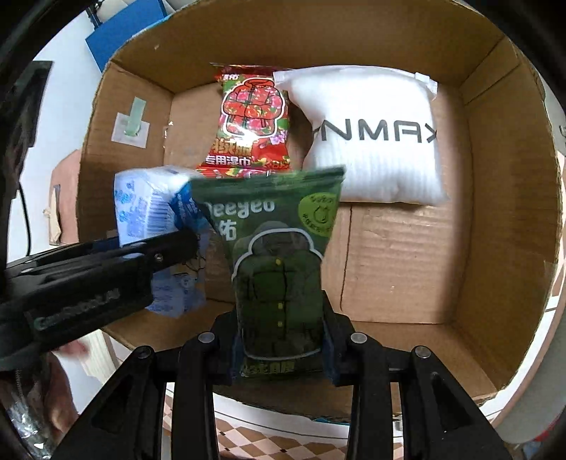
Based on this photo, what's the distance between the green wipes pack at (279, 255) and the spot at pixel (205, 117)? No need to be exact.

~179 mm

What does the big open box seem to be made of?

It seems to be made of brown cardboard.

How distant is the red wipes pack at (253, 120) from the spot at (371, 134)? No need to be exact.

~85 mm

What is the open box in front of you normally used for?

It is normally used for storing or shipping things.

Which is farther from the spot the photo was taken from, the spot at pixel (160, 176) or the green wipes pack at (279, 255)?

The spot at pixel (160, 176)

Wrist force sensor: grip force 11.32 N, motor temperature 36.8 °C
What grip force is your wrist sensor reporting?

11.32 N

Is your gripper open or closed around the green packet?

Closed

I wonder if the red wipes pack at (253, 120) is further away from the camera than the spot at (371, 134).

Yes

